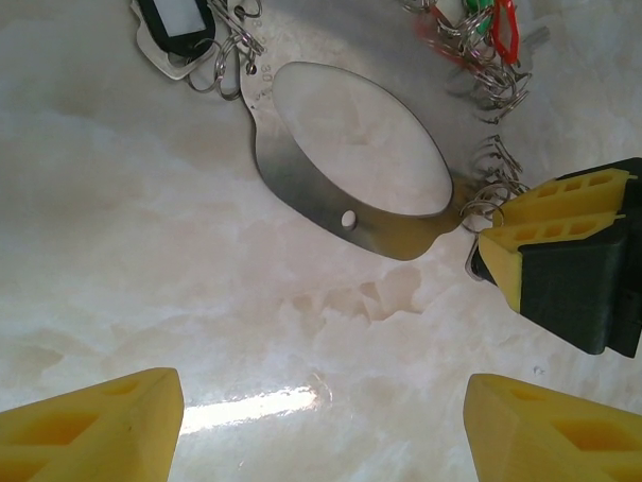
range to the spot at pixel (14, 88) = 5 inches
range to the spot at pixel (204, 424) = 6 inches
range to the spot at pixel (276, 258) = 7 inches
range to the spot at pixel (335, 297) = 8 inches
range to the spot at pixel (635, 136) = 13 inches
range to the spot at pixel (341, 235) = 7 inches
